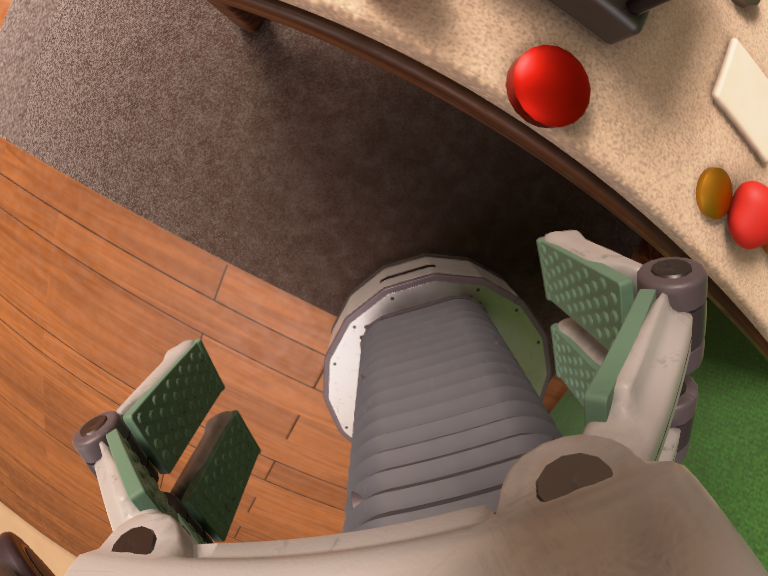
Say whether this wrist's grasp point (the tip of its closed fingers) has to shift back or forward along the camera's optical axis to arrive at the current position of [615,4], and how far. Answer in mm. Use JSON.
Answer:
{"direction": "forward", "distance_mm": 105}

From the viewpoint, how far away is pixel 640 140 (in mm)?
325

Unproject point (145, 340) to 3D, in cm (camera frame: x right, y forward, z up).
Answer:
(-83.2, 121.1, -18.3)

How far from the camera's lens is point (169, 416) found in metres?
0.096

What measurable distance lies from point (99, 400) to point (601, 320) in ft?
5.858

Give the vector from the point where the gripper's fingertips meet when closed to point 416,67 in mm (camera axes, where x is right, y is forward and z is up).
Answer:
(32, 221, 240)

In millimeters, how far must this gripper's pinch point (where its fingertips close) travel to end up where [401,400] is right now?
468

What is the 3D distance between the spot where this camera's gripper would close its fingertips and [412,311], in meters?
0.753

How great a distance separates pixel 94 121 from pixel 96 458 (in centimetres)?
135.6

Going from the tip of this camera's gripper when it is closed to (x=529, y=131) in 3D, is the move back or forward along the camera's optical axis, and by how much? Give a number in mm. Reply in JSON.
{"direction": "forward", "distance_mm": 241}

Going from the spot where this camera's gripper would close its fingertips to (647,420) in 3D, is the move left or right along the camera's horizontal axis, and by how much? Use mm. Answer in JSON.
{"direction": "right", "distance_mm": 36}

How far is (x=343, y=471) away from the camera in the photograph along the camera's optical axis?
138.7cm

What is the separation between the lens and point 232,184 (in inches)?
40.97

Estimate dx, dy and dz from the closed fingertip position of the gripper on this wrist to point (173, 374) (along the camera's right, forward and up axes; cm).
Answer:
(-6.1, -2.3, -0.2)

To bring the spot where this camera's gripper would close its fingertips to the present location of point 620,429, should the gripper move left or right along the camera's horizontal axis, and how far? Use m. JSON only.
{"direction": "right", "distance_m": 0.032}

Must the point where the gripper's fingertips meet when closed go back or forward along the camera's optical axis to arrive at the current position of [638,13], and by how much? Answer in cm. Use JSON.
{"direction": "forward", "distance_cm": 10.0}

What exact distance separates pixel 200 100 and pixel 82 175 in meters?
0.501

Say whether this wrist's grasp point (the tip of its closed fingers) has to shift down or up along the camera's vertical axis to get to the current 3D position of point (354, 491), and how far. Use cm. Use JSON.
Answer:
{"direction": "down", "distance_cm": 22.7}

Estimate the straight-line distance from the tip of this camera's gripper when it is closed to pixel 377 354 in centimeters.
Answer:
62.6

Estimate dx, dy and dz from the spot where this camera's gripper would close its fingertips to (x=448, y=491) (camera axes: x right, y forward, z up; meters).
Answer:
(0.070, 0.263, -0.197)
